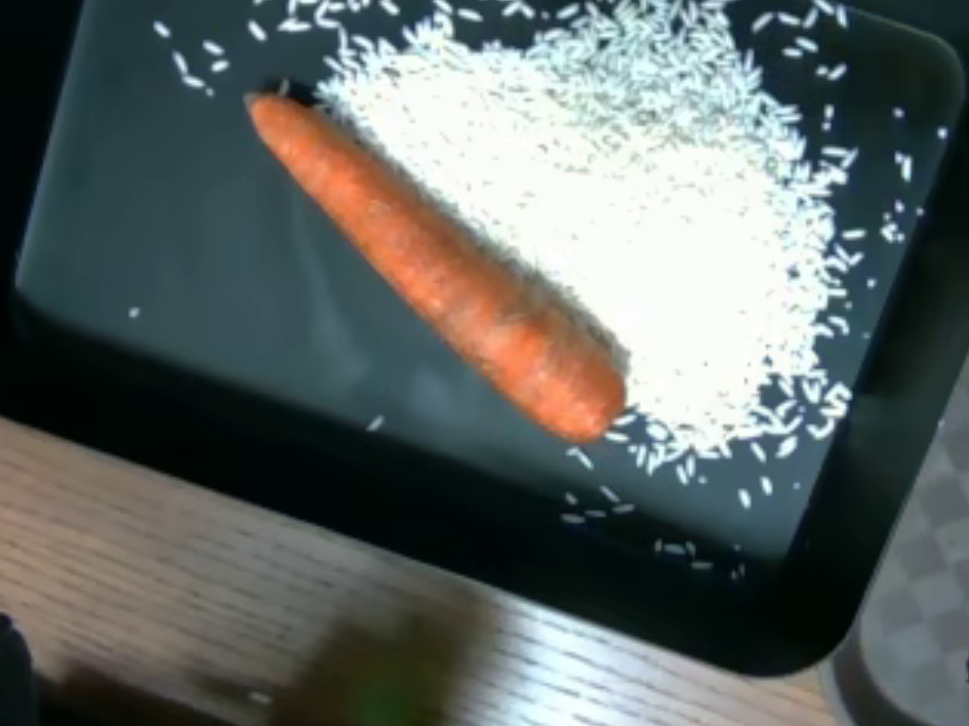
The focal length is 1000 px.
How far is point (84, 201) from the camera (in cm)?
29.8
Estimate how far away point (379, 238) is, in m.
0.272
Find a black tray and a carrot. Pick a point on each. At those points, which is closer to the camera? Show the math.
Black tray: pixel (170, 386), depth ≈ 30.4 cm
Carrot: pixel (512, 333), depth ≈ 26.6 cm
Depths: 26.6 < 30.4
Closer: carrot
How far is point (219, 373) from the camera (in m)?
0.302
